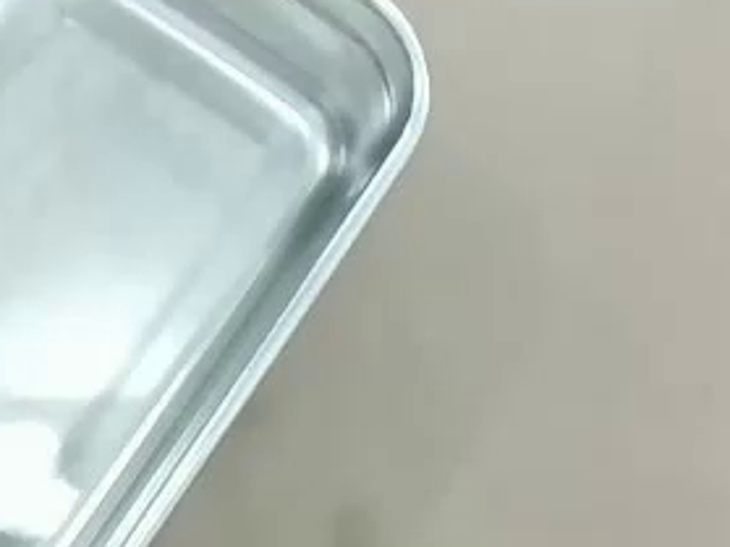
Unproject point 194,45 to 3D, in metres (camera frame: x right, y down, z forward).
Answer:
(-0.047, -0.066, 0.264)

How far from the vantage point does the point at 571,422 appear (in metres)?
0.277

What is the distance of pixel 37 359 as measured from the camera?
0.778ft

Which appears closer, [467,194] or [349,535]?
[349,535]

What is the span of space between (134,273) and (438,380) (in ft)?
0.293

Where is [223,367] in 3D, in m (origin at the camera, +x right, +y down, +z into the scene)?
(-0.036, 0.024, 0.244)

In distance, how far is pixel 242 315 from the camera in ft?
0.832

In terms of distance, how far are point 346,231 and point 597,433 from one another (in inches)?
4.04

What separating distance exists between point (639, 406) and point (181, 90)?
0.165 metres

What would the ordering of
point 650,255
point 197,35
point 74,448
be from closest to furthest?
point 74,448 → point 197,35 → point 650,255

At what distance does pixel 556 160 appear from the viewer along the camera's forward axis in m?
0.293

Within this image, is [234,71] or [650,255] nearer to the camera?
[234,71]

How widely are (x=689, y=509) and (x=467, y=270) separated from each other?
10.4cm

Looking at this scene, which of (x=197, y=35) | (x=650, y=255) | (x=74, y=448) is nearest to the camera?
(x=74, y=448)

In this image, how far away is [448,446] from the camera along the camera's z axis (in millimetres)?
264

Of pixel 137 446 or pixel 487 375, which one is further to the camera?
pixel 487 375

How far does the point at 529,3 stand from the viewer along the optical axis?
30.3 cm

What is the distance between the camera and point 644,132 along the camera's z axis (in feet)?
1.002

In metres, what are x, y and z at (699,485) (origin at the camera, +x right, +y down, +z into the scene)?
(0.108, 0.064, 0.286)

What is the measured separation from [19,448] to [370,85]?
0.133 metres

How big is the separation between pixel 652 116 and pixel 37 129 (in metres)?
0.194

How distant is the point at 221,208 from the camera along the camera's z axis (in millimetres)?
259

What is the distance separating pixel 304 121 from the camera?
27.0 centimetres
